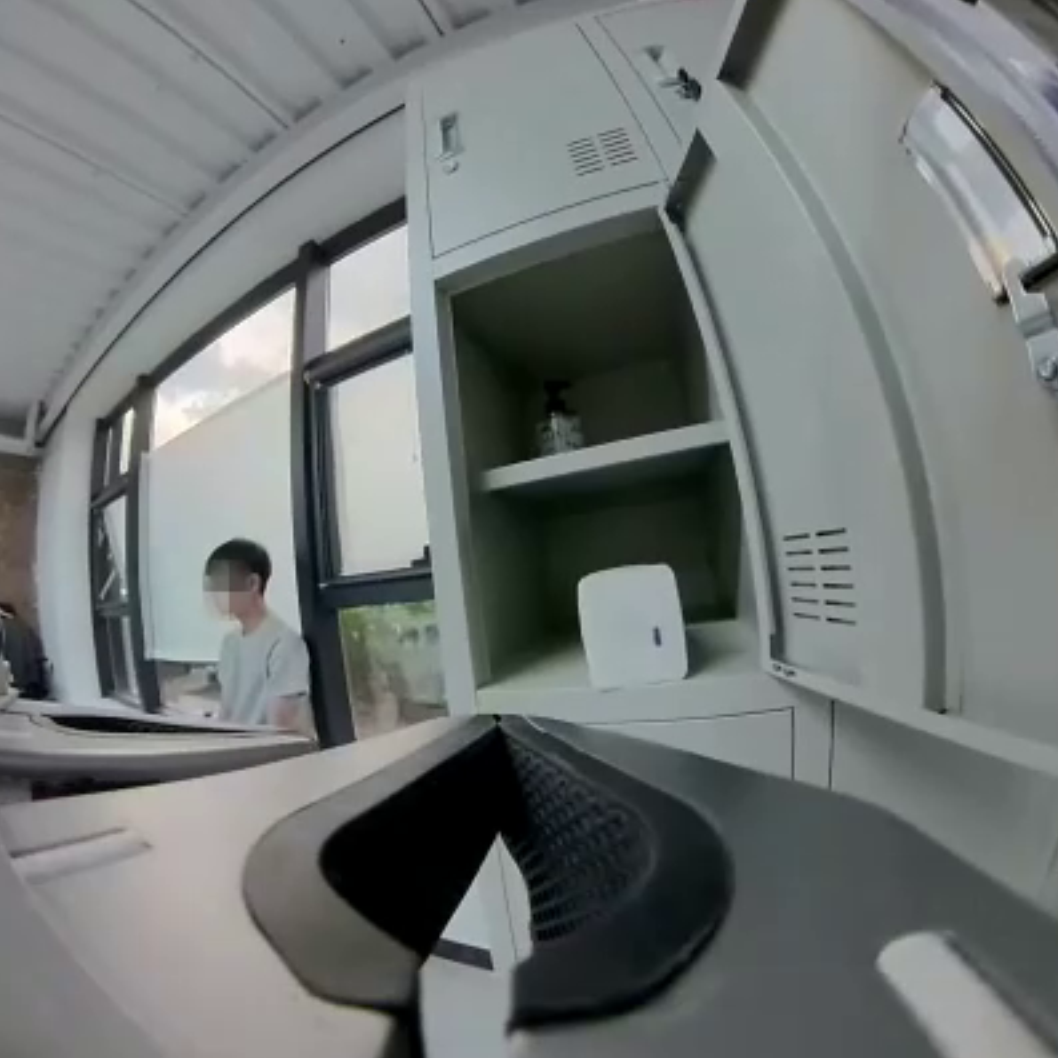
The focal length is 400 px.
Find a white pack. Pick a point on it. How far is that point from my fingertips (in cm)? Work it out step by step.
Where the fingertips would meet: pixel (477, 698), depth ≈ 10.7 cm
White pack: pixel (632, 619), depth ≈ 29.5 cm
Forward = object depth - fingertip depth = 29.5 - 10.7 = 18.8 cm
Right of the fingertips ≈ 10.7 cm
Down from the fingertips ≈ 3.2 cm
Distance = √(forward² + right² + down²) = √(18.8² + 10.7² + 3.2²) = 21.9 cm
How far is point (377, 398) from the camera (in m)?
1.314
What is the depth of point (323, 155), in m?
1.162
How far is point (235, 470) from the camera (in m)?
1.590
